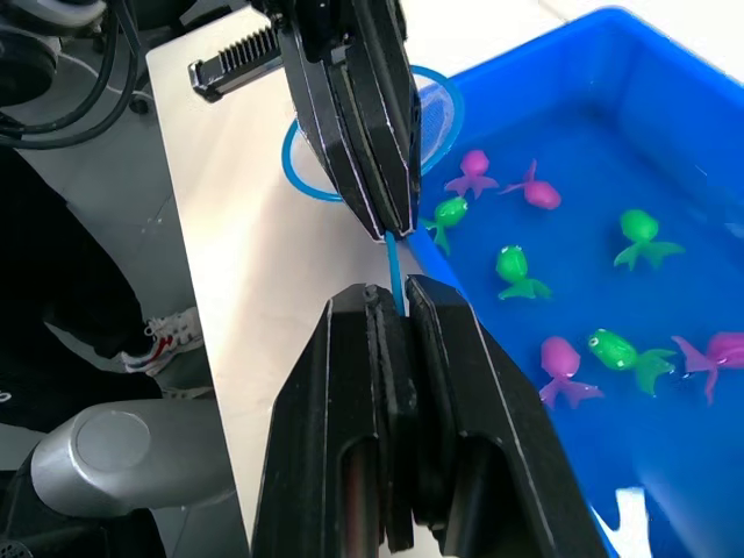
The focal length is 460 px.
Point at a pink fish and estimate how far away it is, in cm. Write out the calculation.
Position in the image: (562, 360)
Edge pixels: (541, 346), (577, 405)
Size in the image = √((577 − 541)² + (405 − 346)²) = 69 px
Real size ≈ 3.3 cm
Depth = focal length × real size ÷ size in the image = 460 × 3.3 ÷ 69 = 22.0 cm
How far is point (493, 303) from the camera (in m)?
0.265
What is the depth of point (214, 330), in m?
0.328
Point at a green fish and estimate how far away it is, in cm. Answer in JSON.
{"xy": [639, 226], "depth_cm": 26.2}
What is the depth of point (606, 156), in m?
0.304
